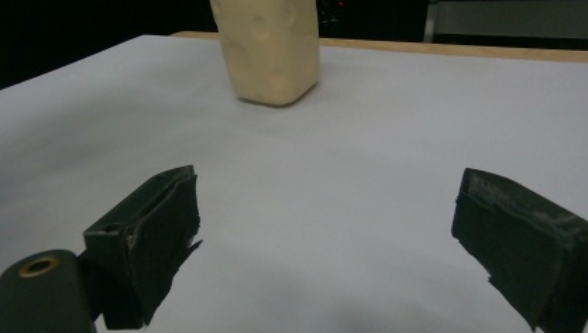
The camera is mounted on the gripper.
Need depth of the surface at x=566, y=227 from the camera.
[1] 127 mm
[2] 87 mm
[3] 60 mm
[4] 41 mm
3
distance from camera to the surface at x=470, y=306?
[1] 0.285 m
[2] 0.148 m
2
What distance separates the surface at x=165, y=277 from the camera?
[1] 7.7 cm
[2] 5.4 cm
1
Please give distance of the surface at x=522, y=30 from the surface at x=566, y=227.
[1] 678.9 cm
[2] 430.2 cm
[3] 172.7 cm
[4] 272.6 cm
3
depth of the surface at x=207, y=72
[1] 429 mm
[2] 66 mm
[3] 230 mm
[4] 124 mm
1
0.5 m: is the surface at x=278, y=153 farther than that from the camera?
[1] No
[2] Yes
1
